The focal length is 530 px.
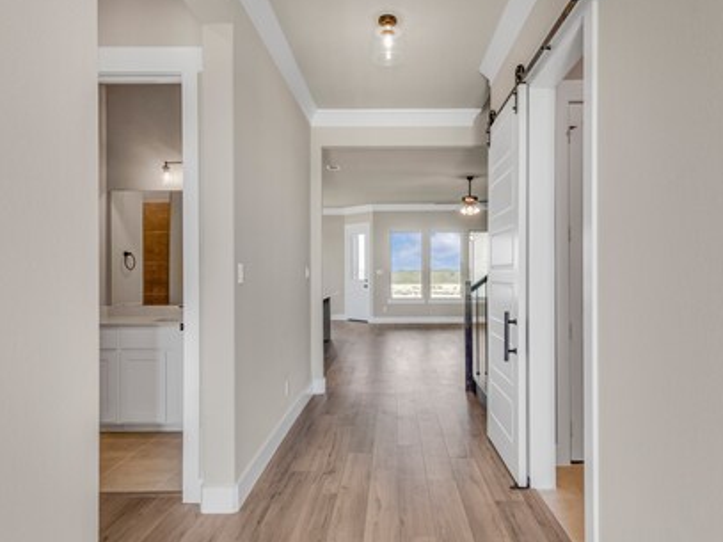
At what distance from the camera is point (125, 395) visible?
13.0ft

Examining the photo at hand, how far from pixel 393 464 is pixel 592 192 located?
2138 mm

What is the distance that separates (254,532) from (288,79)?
3.04 meters

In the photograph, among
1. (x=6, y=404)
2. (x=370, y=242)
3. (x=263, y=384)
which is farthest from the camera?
(x=370, y=242)

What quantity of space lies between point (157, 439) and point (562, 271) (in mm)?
3050

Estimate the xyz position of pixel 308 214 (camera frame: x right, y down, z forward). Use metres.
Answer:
(-0.49, -0.53, 5.10)

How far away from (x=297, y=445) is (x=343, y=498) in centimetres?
98

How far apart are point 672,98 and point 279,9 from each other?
2.48 m

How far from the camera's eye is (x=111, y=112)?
466 centimetres

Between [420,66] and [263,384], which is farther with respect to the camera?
[420,66]

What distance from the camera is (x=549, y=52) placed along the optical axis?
242 centimetres

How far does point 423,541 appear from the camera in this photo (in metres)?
2.33

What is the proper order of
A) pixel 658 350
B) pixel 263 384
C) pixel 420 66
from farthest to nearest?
pixel 420 66, pixel 263 384, pixel 658 350

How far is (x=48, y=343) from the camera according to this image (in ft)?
4.17

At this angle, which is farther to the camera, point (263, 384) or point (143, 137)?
point (143, 137)

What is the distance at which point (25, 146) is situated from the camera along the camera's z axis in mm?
1210

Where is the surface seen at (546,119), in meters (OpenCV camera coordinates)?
(1.00, -0.81, 2.84)

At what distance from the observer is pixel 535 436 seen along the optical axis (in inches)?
112

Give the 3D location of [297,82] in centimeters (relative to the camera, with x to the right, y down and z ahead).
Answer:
(-49, -146, 423)

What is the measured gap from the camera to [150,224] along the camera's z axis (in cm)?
482

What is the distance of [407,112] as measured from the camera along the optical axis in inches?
197

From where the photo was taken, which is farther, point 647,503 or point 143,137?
point 143,137

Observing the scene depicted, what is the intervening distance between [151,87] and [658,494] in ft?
14.5
